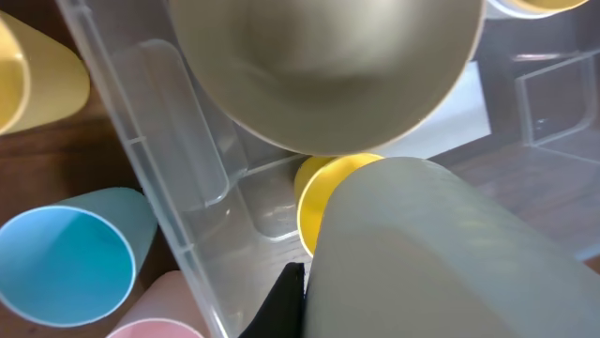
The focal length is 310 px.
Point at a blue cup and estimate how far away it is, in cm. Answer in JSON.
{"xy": [76, 242], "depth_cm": 22.7}
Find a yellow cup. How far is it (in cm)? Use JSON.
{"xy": [44, 79], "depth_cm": 17.1}
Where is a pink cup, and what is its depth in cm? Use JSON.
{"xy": [163, 315], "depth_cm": 19.5}
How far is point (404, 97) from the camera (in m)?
0.196
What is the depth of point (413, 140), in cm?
27.8
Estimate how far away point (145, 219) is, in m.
0.230
